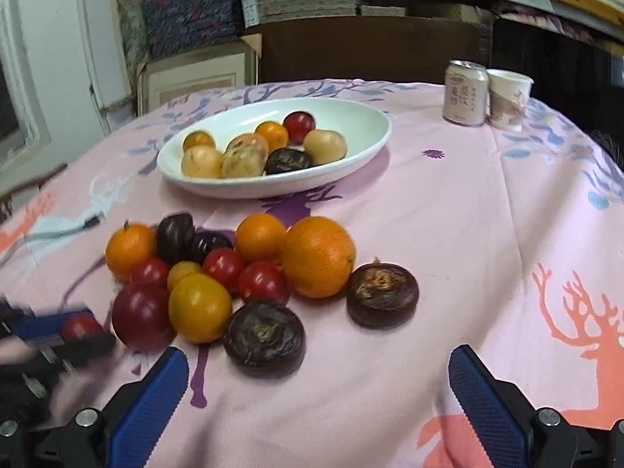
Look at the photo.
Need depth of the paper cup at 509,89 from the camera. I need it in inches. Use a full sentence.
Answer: Seen from the camera, the paper cup at 509,89 lies at a depth of 13.9 inches.
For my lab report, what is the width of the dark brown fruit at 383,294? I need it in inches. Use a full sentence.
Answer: The dark brown fruit at 383,294 measures 1.6 inches across.
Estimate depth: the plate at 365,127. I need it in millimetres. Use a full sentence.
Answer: Along the camera's viewing axis, the plate at 365,127 is 353 millimetres out.
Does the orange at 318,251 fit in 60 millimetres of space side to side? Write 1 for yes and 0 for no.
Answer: 1
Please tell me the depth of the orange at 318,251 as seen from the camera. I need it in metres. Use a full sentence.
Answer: From the viewpoint of this photo, the orange at 318,251 is 0.176 metres away.
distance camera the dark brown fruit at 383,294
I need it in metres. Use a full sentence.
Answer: Measured from the camera, the dark brown fruit at 383,294 is 0.173 metres away.
